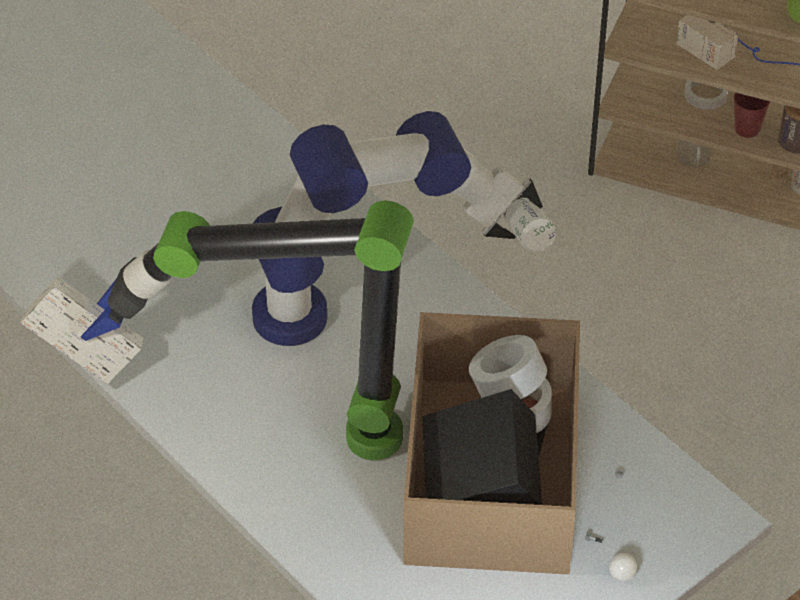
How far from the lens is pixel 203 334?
12.625ft

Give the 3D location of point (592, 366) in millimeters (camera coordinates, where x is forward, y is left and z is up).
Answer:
(4931, -422, -146)

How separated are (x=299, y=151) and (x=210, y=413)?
468 mm

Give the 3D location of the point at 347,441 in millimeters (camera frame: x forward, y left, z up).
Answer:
(3678, 86, -231)

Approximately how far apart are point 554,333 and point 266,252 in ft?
1.77

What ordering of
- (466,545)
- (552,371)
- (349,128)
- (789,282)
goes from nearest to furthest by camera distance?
(466,545), (552,371), (789,282), (349,128)

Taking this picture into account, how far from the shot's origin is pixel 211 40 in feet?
18.49

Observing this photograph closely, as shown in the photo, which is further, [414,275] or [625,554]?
[414,275]

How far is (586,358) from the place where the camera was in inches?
194.75

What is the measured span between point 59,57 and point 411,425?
1.24 metres

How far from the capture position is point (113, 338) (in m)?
3.66

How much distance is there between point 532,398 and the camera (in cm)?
375.0

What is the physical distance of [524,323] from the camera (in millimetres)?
3649

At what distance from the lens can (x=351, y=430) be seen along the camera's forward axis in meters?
3.67

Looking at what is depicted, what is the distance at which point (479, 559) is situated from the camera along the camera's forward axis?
350.6 centimetres

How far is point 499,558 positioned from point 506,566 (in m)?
0.02

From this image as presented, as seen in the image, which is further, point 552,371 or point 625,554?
point 552,371
